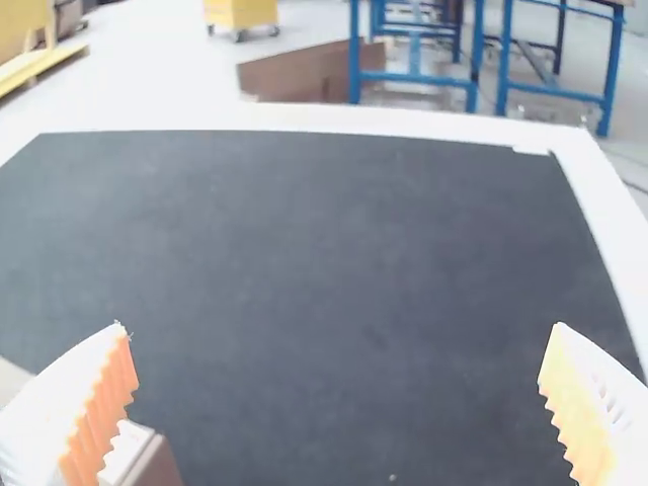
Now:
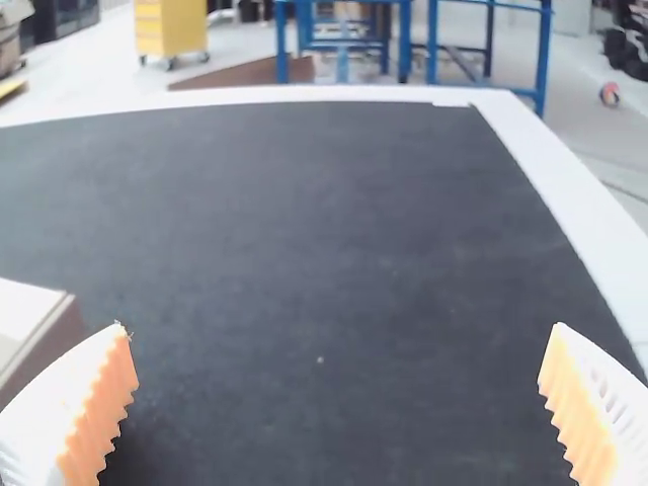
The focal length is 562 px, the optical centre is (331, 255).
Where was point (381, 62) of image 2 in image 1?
[453, 50]
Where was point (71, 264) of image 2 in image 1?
[139, 336]
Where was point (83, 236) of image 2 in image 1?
[151, 300]
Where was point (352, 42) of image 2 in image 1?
[425, 27]
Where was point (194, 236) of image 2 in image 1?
[268, 315]
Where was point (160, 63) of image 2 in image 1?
[228, 34]
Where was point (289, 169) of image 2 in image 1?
[366, 231]
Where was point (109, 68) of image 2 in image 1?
[176, 36]
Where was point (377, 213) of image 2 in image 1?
[452, 299]
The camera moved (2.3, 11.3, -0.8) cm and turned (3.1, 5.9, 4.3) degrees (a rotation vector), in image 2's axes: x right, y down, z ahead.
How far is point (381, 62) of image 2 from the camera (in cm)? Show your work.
Match in image 1: (453, 50)
Lens distortion: too large to triangulate
Estimated depth: about 487.6 cm
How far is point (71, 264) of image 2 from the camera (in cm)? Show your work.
Match in image 1: (139, 336)
Lens distortion: too large to triangulate
Estimated depth: about 49.4 cm
